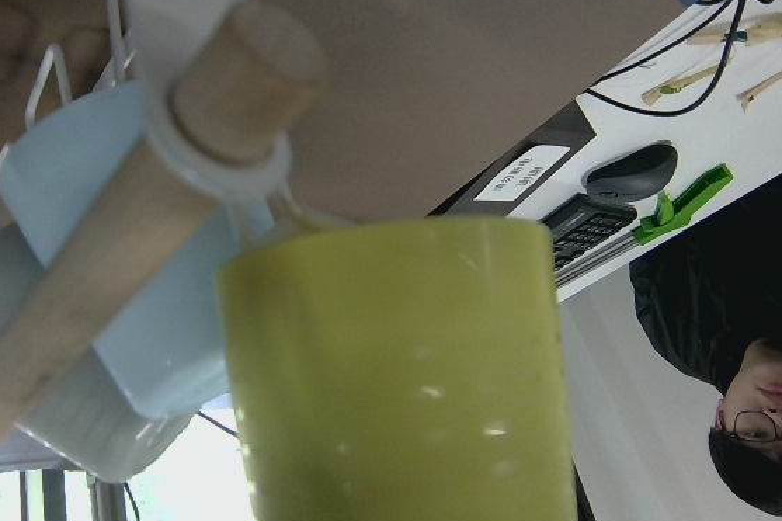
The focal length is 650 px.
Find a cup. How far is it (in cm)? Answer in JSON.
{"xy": [395, 358], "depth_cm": 10.8}
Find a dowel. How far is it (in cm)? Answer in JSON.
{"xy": [252, 79], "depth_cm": 7.0}
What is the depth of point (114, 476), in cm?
22.1
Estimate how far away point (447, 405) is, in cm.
10.9
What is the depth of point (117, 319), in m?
0.175
